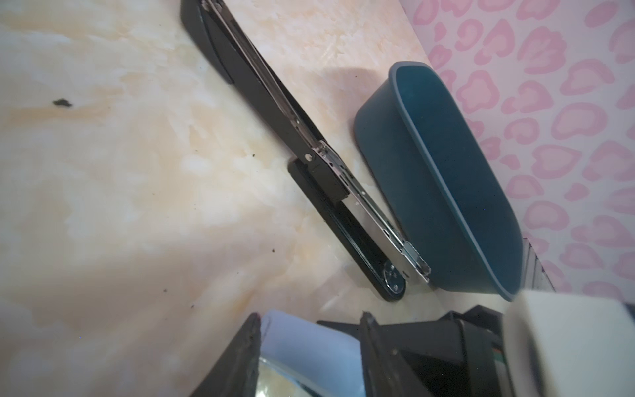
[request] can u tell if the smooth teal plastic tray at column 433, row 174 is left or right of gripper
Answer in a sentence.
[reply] Horizontally, the smooth teal plastic tray is offset from the gripper to the right.
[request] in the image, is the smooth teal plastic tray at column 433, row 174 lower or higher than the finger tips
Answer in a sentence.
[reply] The smooth teal plastic tray at column 433, row 174 is higher in the image.
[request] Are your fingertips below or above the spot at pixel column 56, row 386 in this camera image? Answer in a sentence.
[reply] The fingertips appear above the spot at pixel column 56, row 386 in the camera image.
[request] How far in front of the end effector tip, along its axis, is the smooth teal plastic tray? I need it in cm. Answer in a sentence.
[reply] Along the tool axis, the smooth teal plastic tray sits beyond the tool tip by 12.2 centimeters.
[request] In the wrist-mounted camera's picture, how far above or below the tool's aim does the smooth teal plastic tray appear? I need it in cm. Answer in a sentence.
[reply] In the gripper's frame, the smooth teal plastic tray sits relative to its pointing line, up or down, at 1.7 centimeters up.
